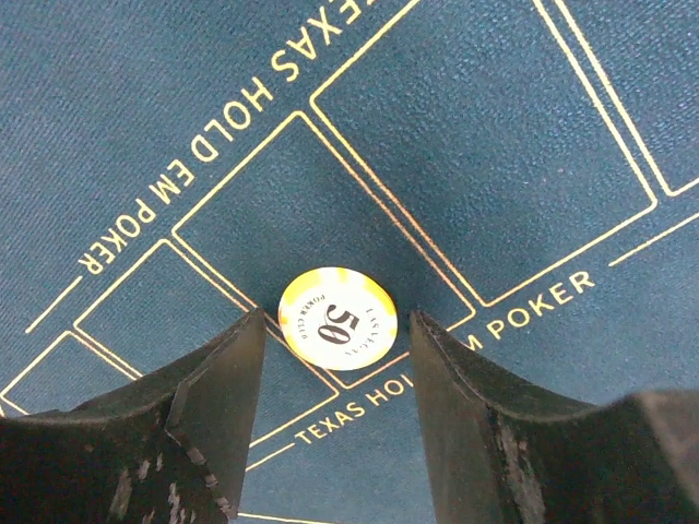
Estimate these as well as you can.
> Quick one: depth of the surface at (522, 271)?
About 0.139 metres.
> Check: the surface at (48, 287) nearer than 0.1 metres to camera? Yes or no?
No.
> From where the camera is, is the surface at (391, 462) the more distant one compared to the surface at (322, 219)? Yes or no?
Yes.
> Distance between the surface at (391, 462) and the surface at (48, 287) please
About 0.155 metres.
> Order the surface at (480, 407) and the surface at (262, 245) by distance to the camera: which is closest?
The surface at (480, 407).
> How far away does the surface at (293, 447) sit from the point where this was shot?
About 0.188 metres.
